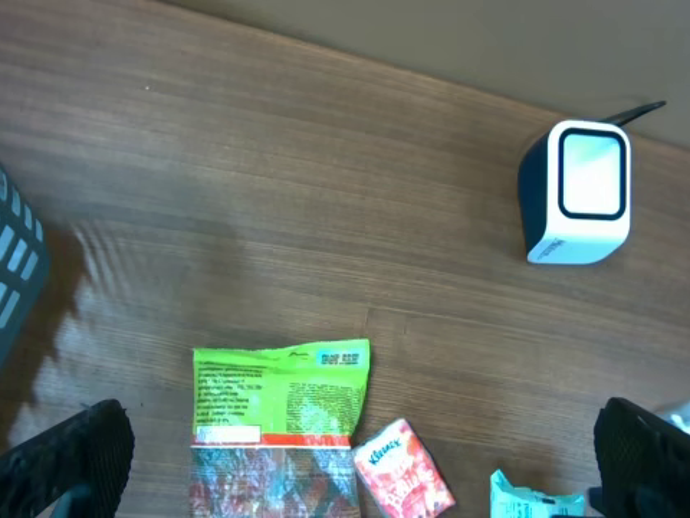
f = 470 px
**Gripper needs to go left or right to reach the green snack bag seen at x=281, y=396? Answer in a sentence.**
With respect to the fingers, the green snack bag seen at x=281, y=396 is located on the left.

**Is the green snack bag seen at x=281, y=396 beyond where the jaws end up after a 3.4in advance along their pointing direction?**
yes

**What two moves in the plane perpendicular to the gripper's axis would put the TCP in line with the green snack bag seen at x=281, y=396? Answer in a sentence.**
Aligning the claw with the green snack bag seen at x=281, y=396 in the gripper's own frame takes 2.5in to the left and 7.2in down.

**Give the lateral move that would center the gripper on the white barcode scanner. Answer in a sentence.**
Taken left-right from the claw, the white barcode scanner is located 7.6in to the right.

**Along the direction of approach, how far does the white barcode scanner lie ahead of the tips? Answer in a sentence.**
To be level with the white barcode scanner, the gripper must still advance 13.8in.

